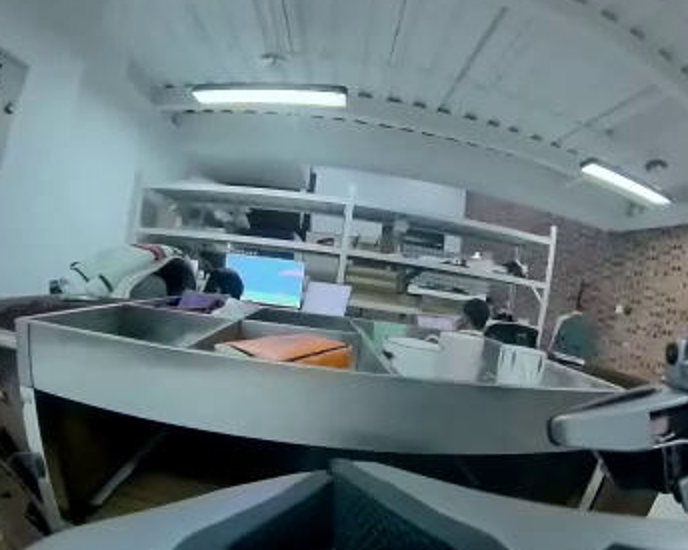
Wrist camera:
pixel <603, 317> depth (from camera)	3.5 m
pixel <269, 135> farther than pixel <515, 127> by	0.5 m
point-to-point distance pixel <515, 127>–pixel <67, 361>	3.4 m
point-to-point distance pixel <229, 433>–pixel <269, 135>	3.4 m
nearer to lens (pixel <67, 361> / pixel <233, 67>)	pixel <67, 361>
